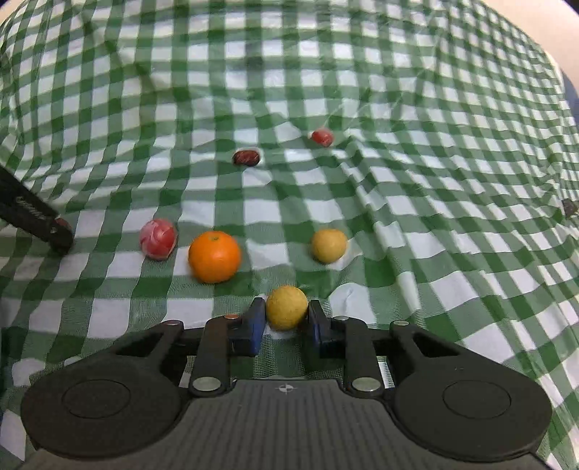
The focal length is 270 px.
Question: To pan the camera from the pink fruit at 157,237 toward the yellow round fruit at 286,306, which way should it not turn, left or right?
Answer: left

Question: When the pink fruit at 157,237 is pulled away from the yellow round fruit at 286,306, which side of the pink fruit at 157,237 goes last, right or left?
Answer: right

